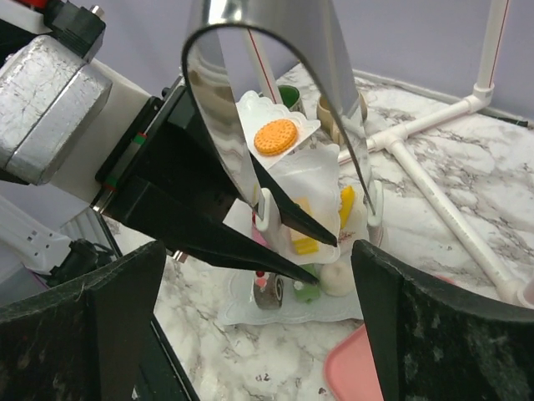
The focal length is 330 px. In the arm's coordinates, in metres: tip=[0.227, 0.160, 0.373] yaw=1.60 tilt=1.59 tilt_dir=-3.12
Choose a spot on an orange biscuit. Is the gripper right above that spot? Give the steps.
Orange biscuit: pixel (275, 138)
Spot straight below the gripper: (351, 398)
Gap right in the picture: about -0.015 m
Gap up in the picture: about 0.199 m
Picture right, in the arm's axes = (cos(yaw), sin(yaw)) = (cos(1.60), sin(1.60)) = (-0.029, 1.000)
Picture up, in the arm's axes = (-sin(yaw), cos(yaw)) = (-1.000, -0.029)
Move = gap right * picture right + gap up * picture up = -0.015 * (-0.029, 1.000) + 0.199 * (-1.000, -0.029) = (-0.199, -0.021) m
Target = tip + move = (0.227, 0.160) + (-0.199, -0.021) = (0.028, 0.139) m
Length of the move = sqrt((-0.199)^2 + (-0.021)^2) = 0.200 m
Lined up (within 0.02 m)? 0.200 >= 0.02, so no
